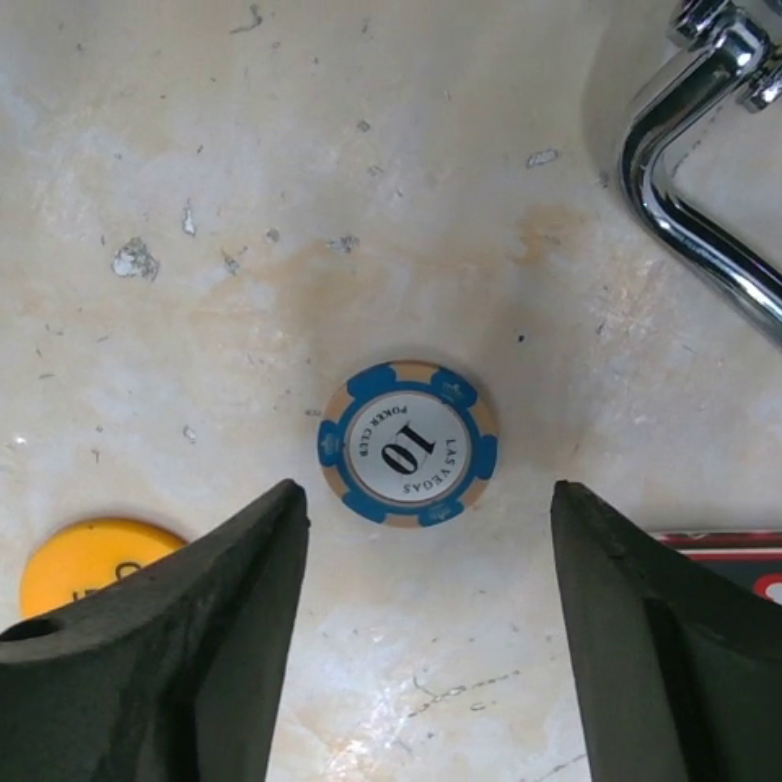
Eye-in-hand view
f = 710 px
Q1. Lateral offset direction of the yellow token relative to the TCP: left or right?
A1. Left

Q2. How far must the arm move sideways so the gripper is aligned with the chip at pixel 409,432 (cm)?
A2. 0.5 centimetres to the left

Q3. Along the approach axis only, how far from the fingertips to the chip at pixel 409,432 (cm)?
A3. 1.5 centimetres

